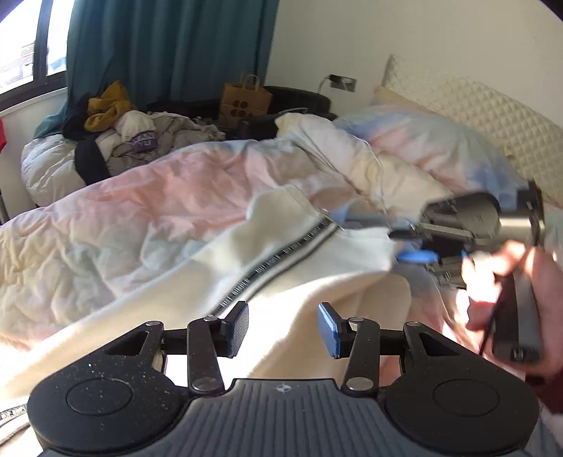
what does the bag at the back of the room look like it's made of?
It looks like brown paper.
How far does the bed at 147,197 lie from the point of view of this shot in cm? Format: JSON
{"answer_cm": 40.4}
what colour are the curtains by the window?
They're a dark teal blue.
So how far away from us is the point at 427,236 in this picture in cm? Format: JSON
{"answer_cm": 26.3}
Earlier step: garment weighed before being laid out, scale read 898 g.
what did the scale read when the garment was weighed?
898 g
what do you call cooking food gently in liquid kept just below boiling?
Simmering
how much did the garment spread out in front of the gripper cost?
I can't tell its price from a photo.
